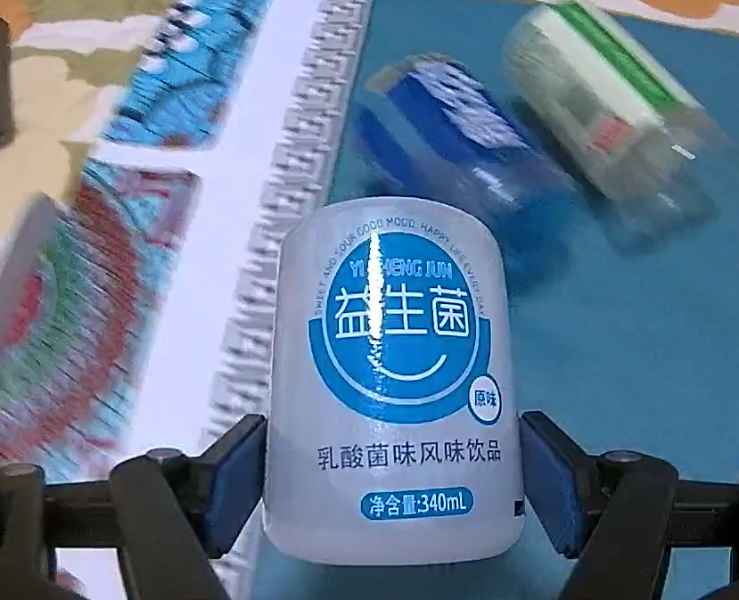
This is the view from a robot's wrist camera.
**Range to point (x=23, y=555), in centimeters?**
Somewhere near 7.2 centimetres.

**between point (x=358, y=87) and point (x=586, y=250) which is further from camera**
Point (x=358, y=87) is deeper.

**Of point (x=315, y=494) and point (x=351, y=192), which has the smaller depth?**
The closer one is point (x=315, y=494).

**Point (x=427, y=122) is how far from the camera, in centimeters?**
Its depth is about 25.3 centimetres.

